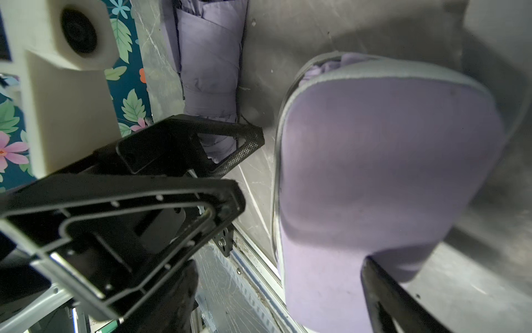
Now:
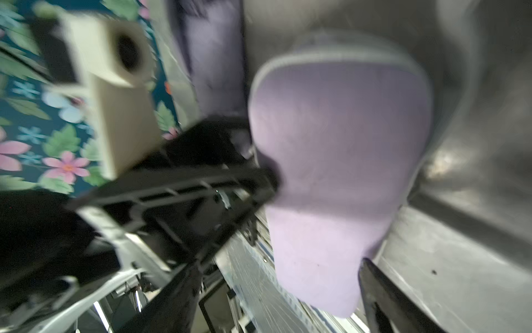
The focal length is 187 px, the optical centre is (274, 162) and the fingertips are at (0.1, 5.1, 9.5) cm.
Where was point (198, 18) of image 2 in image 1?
[193, 15]
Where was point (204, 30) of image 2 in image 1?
[199, 27]
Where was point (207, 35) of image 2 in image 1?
[200, 32]
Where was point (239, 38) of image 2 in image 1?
[238, 44]
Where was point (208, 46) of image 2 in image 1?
[202, 44]
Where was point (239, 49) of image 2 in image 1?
[236, 54]
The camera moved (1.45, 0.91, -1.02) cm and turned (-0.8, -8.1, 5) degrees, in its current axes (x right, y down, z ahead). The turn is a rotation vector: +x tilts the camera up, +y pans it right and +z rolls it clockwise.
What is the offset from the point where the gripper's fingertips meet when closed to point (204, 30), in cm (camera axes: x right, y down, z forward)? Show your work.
In image 1: (199, 27)
Lens distortion: small
With the camera's turn undone = (199, 27) rotated by (0.8, 8.1, -5) degrees = (217, 35)
Parallax in x = 217 - 204 = 13 px
Pixels from centre = 217 - 274 = -57 px
Depth = (focal length * move right - pixels from centre * move ahead) / parallax = (187 * 1.45 - (-57) * (-1.02)) / 13 = (271.15 - 58.14) / 13 = 213.01 / 13 = 16.4 cm
Right of the camera ~ -6.2 cm
Down from the camera ~ -10.8 cm
From the fingertips = (right, down, depth) - fingertips = (-6.2, -10.8, 16.4) - (0.1, 5.1, 9.5) = (-6.3, -15.9, 6.9) cm
Between the fingers? no
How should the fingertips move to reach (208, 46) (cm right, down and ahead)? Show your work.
In image 1: (202, 44)
Lens distortion: small
With the camera's turn undone = (202, 44) rotated by (0.8, 8.1, -5) degrees = (221, 51)
Parallax in x = 221 - 208 = 13 px
Pixels from centre = 221 - 274 = -53 px
Depth = (focal length * move right - pixels from centre * move ahead) / parallax = (187 * 1.45 - (-53) * (-1.02)) / 13 = (271.15 - 54.06) / 13 = 217.09 / 13 = 16.7 cm
Right of the camera ~ -6.0 cm
Down from the camera ~ -9.7 cm
From the fingertips = (right, down, depth) - fingertips = (-6.0, -9.7, 16.7) - (0.1, 5.1, 9.5) = (-6.1, -14.8, 7.2) cm
Between the fingers? no
